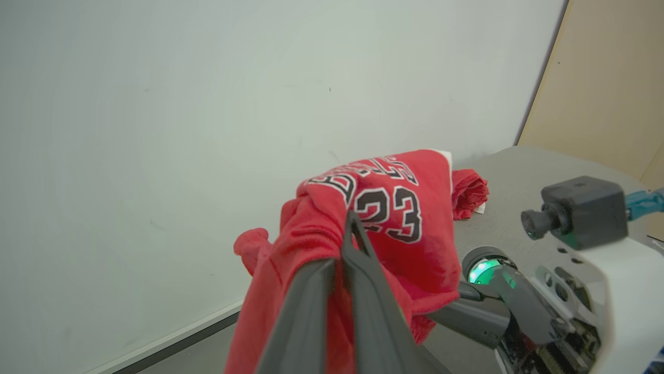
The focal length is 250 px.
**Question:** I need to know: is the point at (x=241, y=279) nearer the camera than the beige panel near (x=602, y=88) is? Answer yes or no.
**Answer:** Yes.

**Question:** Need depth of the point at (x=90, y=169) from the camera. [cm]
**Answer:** 39.3 cm.

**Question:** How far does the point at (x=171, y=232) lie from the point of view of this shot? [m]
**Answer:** 0.515 m.

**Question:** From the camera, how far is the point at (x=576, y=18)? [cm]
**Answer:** 105.6 cm.

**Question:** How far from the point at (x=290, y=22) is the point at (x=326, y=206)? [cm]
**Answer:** 53.8 cm.

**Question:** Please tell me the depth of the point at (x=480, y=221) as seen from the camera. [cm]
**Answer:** 57.6 cm.

